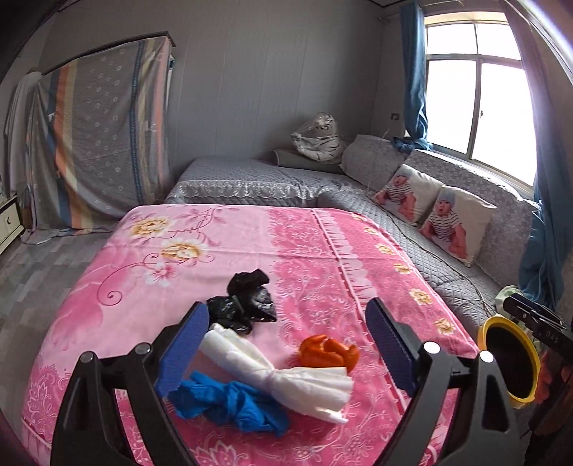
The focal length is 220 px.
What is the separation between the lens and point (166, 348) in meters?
0.07

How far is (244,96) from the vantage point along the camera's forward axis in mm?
1807

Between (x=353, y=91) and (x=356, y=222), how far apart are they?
228.8 centimetres

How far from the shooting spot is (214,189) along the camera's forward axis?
49.50 inches

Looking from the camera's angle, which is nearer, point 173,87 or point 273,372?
point 273,372

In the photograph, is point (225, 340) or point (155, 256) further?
point (155, 256)

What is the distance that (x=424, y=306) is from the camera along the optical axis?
331 mm

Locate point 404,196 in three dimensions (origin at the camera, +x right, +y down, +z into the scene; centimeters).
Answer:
(73.9, -29.7, 122.0)

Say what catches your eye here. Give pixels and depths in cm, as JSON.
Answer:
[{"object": "pink blanket", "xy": [294, 251], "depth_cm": 45.5}]

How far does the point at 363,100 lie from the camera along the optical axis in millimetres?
2104

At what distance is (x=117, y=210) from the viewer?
4.841 feet

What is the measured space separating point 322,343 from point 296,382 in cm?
7.1

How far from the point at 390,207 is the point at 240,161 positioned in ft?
4.51

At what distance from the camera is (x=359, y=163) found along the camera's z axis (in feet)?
6.34

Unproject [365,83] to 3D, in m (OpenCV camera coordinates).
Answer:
(0.942, -1.917, 1.991)

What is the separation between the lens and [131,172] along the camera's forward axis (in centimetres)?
138.8

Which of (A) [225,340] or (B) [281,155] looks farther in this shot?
(B) [281,155]

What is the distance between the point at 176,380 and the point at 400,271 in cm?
45.3
